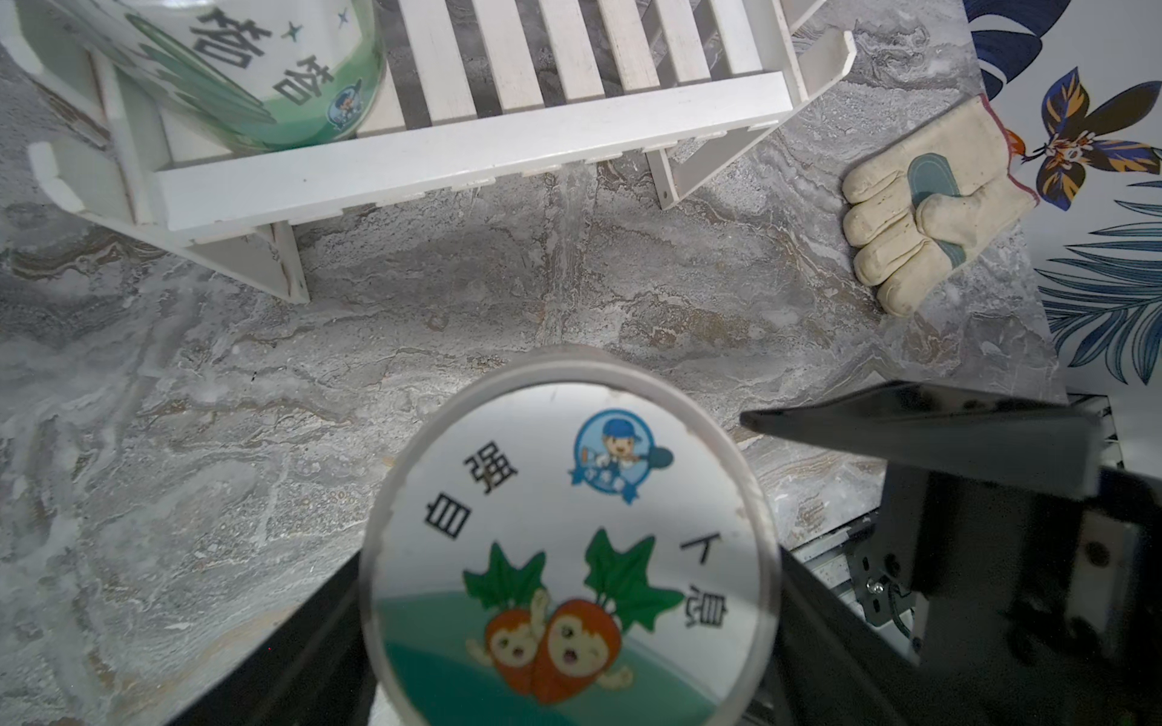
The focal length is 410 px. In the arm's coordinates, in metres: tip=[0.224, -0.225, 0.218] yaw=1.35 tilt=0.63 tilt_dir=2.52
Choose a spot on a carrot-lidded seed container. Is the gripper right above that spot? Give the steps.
Carrot-lidded seed container: at (571, 561)
Spot straight below the gripper: (572, 570)
Offset right in the picture ≈ -0.005 m
Offset up in the picture ≈ 0.009 m
Picture right, in the arm's axes = (cos(yaw), sin(yaw)) = (cos(1.35), sin(1.35)) = (0.219, 0.976)
Picture up, in the arm's axes = (-sin(yaw), cos(yaw)) = (-0.976, 0.219)
Move = offset right × picture right + offset up × picture up = -0.005 × (0.219, 0.976) + 0.009 × (-0.976, 0.219) = (-0.010, -0.003) m
New position = tip + move = (0.224, -0.225) + (-0.010, -0.003) = (0.214, -0.228) m
Distance to move = √((-0.010)² + (-0.003)²) = 0.010 m
Lined up (within 0.02 m)? 0.010 < 0.02, so yes
